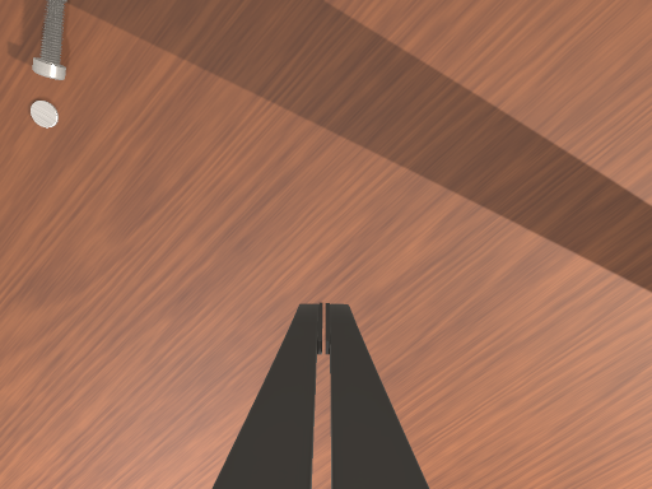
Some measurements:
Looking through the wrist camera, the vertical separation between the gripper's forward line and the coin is 5.7 centimeters up.
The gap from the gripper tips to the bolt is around 27.8 centimeters.
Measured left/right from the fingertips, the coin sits 21.1 centimeters to the left.
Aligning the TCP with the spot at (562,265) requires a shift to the right.
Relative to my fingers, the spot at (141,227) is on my left.
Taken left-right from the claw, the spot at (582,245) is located 21.7 centimeters to the right.
